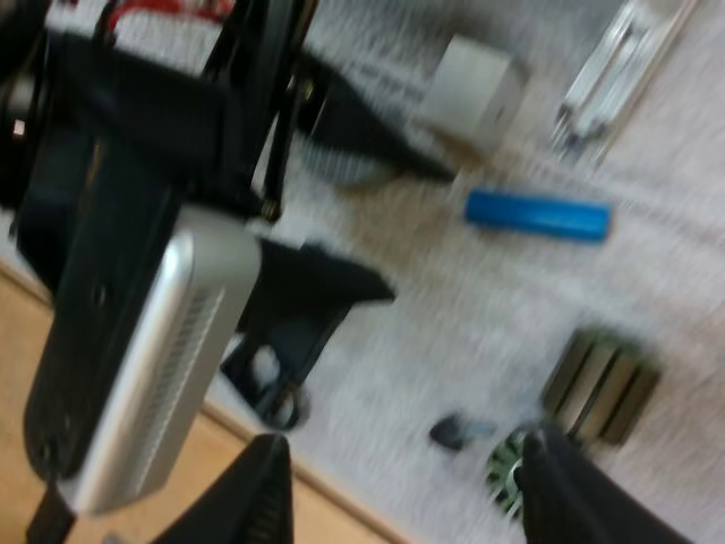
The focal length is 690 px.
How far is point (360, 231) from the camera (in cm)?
37.0
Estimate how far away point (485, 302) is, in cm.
34.3
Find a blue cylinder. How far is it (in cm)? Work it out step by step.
Position in the image: (580, 221)
Endpoints: (465, 207), (607, 225)
Apparent size = √((607 − 465)² + (225 − 207)²) = 143 px
True size ≈ 6.5 cm
Distance = focal length × true size / apparent size = 690 × 6.5 / 143 = 31.4 cm
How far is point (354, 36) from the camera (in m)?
0.373
